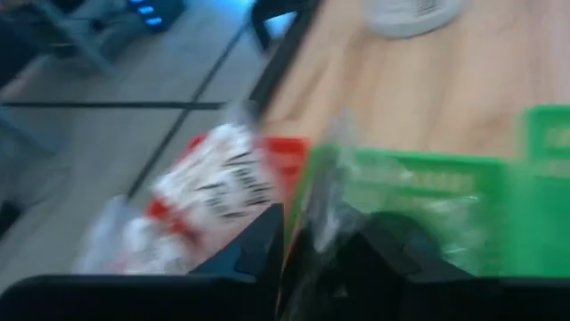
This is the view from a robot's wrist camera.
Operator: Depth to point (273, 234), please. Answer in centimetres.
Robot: 7.7
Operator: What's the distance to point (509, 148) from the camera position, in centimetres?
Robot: 20.2
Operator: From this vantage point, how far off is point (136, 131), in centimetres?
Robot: 211.5
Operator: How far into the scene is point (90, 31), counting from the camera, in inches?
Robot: 117.7
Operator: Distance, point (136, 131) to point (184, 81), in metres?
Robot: 0.537
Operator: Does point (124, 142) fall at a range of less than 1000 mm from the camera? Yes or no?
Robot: No.
